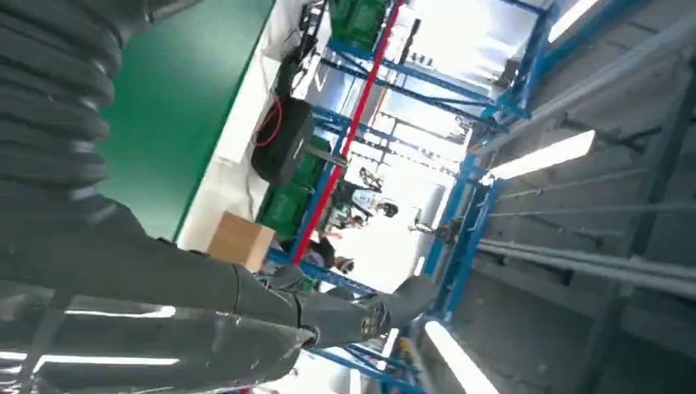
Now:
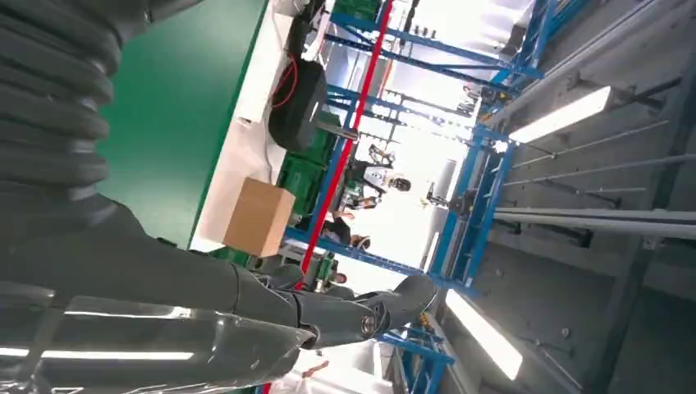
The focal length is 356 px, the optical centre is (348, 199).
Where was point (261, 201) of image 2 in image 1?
[238, 236]
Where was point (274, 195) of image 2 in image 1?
[252, 232]
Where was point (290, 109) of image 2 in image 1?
[275, 146]
